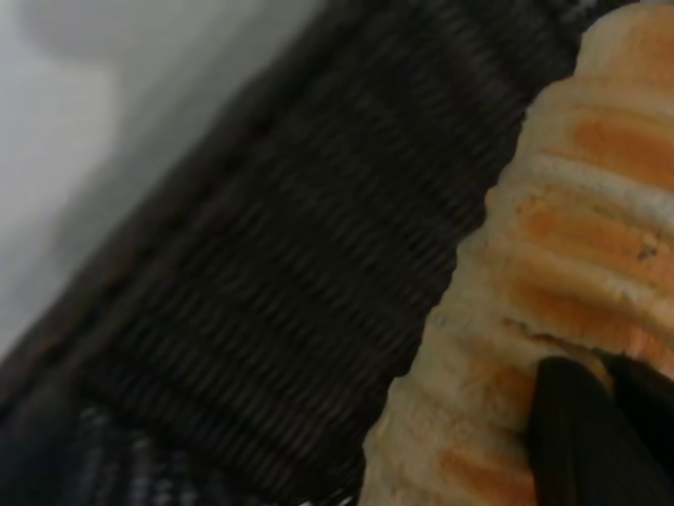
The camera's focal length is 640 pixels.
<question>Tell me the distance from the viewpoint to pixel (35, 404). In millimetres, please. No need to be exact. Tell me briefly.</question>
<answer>About 266mm.</answer>
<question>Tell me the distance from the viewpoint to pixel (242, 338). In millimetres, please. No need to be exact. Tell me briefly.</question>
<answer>About 274mm.</answer>
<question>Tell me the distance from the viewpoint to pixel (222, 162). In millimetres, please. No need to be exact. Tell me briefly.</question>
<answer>About 261mm.</answer>
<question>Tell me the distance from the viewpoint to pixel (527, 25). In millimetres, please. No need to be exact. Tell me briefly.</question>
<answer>About 285mm.</answer>
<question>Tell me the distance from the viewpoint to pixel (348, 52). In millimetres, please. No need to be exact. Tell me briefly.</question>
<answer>About 263mm.</answer>
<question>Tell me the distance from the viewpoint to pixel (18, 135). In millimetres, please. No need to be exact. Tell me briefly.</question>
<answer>About 242mm.</answer>
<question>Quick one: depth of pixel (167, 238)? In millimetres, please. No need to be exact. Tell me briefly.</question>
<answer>Roughly 258mm.</answer>
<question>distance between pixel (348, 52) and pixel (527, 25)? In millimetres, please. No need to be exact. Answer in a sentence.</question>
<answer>I get 84mm.</answer>
